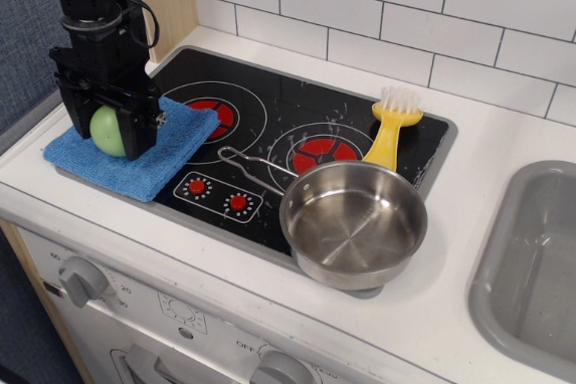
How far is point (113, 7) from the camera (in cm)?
40.8
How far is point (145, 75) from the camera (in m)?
0.431
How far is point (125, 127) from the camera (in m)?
0.434
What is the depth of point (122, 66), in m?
0.430
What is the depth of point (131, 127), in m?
0.430
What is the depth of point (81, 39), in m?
0.408
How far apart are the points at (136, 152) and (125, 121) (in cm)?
3.0
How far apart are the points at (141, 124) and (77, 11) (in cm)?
8.7
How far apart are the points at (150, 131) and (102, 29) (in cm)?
9.2
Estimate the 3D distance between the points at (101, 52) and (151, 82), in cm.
3.9
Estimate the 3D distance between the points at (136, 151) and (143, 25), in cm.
9.0
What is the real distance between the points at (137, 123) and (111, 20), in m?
0.073
